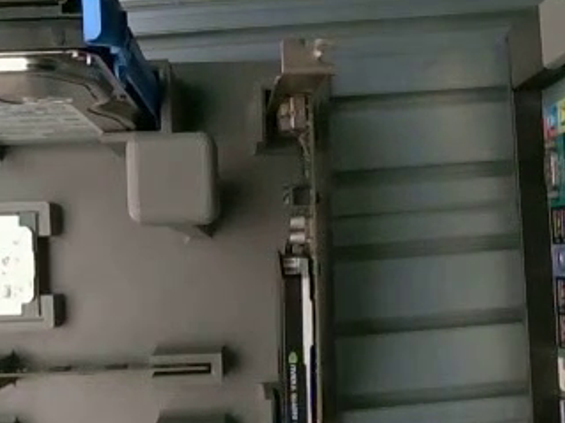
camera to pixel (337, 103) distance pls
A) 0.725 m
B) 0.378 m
B)
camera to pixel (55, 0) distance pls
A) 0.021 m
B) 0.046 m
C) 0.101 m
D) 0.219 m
D)
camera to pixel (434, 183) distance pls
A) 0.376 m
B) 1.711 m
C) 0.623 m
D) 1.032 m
A)
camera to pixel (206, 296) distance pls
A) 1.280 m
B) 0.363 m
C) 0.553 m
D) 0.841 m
B)
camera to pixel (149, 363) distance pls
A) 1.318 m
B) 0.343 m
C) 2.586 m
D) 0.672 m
B)
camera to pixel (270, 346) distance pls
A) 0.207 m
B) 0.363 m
B)
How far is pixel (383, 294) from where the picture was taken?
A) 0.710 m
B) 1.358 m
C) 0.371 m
C)
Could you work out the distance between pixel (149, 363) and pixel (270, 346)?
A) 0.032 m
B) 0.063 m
B)
